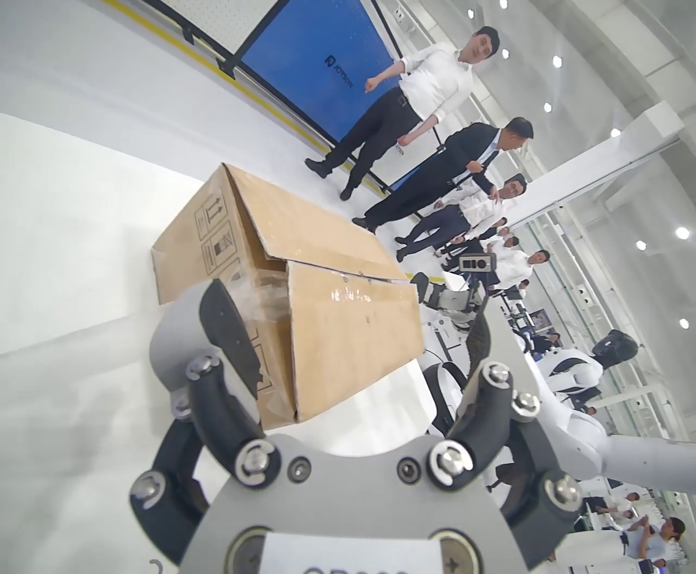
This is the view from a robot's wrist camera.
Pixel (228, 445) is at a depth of 6 centimeters.
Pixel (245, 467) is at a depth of 6 centimeters.
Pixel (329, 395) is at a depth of 21 centimeters.
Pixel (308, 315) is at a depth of 21 centimeters.
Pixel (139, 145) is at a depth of 105 centimeters.
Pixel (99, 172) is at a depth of 29 centimeters.
